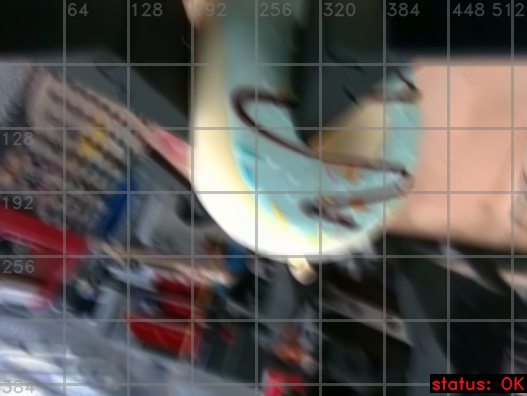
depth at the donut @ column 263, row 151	8.5 cm
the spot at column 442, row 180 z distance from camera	43.0 cm
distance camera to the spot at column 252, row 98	8.3 cm
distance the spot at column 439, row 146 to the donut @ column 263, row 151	34.6 cm
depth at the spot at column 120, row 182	37.6 cm
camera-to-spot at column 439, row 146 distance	37.3 cm
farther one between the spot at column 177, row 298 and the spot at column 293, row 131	The spot at column 177, row 298
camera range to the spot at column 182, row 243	442.9 cm
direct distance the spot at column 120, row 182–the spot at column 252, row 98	32.5 cm
